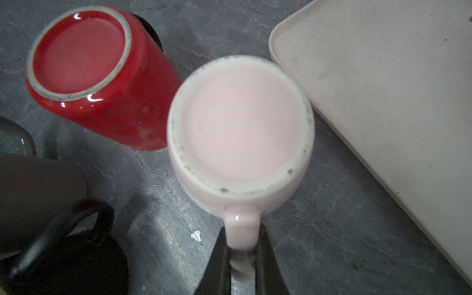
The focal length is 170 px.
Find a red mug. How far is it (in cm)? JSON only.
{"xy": [100, 76], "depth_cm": 10.3}
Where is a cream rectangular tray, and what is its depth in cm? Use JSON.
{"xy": [377, 58], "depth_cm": 19.0}
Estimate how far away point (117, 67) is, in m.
0.103
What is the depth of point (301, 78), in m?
0.188
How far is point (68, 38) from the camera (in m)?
0.112
